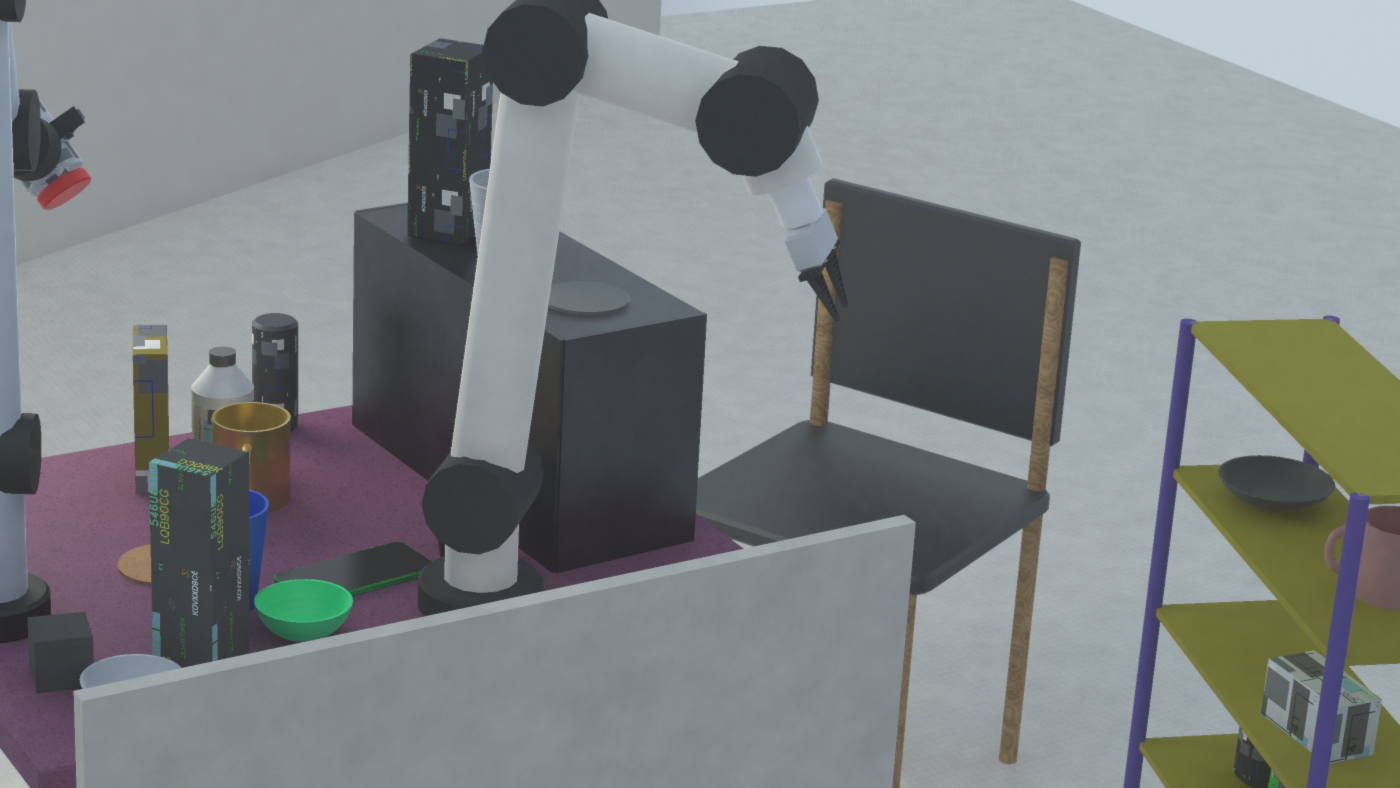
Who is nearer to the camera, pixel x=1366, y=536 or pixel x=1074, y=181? I'd say pixel x=1366, y=536.
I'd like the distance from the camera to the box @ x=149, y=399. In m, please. That's 3.18 m.
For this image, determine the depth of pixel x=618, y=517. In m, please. Depth: 3.11 m.
